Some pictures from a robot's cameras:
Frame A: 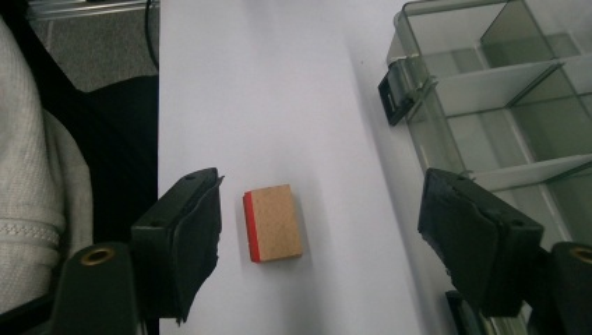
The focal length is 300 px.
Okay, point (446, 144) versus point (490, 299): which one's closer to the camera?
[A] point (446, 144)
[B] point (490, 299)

B

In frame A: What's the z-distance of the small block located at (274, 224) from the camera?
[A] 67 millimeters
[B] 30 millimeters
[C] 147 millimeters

C

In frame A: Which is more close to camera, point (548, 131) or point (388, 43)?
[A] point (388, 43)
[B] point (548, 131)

B

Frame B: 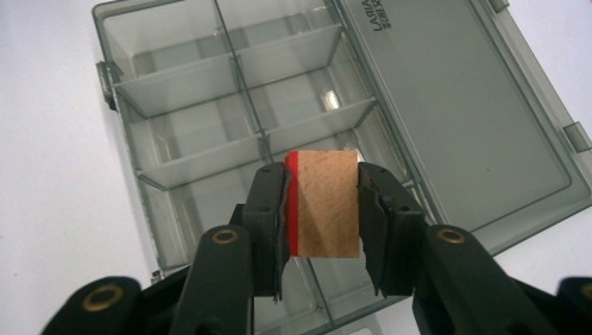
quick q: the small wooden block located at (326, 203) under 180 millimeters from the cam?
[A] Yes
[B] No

A

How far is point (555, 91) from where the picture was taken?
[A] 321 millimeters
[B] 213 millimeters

B

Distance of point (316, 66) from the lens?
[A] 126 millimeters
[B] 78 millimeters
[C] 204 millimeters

C

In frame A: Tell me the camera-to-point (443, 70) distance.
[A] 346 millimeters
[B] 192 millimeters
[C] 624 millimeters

B

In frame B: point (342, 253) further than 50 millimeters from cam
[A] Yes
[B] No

A

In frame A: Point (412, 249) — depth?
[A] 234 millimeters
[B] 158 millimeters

B

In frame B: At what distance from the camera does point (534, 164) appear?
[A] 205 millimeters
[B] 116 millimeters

A

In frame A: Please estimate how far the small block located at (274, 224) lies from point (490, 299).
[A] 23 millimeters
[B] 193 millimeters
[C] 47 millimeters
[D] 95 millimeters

D

